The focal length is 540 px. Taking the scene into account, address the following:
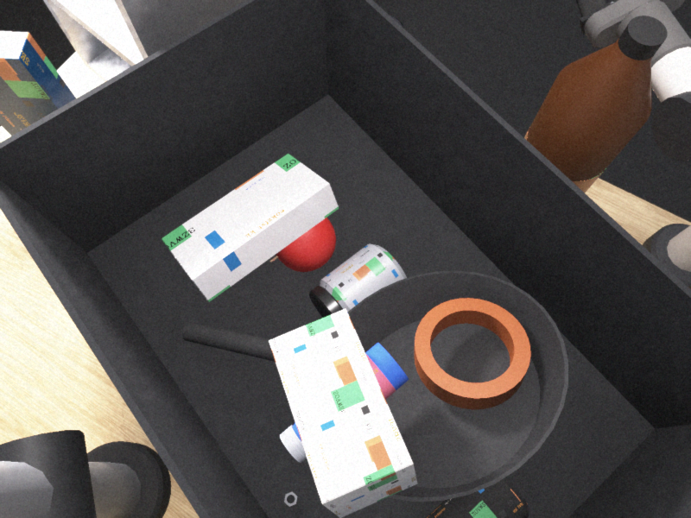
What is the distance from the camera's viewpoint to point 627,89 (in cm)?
44.6

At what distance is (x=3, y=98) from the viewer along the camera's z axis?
63.4 centimetres

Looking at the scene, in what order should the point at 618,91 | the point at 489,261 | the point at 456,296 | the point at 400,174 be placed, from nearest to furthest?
the point at 618,91 → the point at 456,296 → the point at 489,261 → the point at 400,174

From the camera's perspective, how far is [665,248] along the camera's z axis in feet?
2.130

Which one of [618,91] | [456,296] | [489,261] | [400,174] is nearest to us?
[618,91]

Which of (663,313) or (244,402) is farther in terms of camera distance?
(244,402)

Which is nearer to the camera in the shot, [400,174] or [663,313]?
[663,313]

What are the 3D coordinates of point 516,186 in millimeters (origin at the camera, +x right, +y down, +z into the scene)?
(169, -72, 533)

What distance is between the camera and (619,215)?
0.704m

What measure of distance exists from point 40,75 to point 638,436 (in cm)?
78.2

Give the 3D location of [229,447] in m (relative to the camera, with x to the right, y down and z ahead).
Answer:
(-0.128, 0.209, 0.597)

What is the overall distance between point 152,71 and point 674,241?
0.610 meters

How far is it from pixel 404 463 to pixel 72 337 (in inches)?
18.44

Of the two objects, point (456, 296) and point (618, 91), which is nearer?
point (618, 91)

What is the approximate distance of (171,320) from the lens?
0.649 meters

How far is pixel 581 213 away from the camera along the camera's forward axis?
18.85 inches

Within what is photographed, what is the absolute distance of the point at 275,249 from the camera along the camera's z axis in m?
0.578

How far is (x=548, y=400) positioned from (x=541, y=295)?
0.194 m

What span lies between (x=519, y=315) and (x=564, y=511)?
9.00 inches

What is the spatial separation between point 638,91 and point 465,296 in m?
0.244

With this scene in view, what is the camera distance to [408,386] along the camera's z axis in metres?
0.536

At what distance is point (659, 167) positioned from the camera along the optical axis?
142.7cm

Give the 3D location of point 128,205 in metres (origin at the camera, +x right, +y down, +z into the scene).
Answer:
(-0.267, -0.065, 0.664)
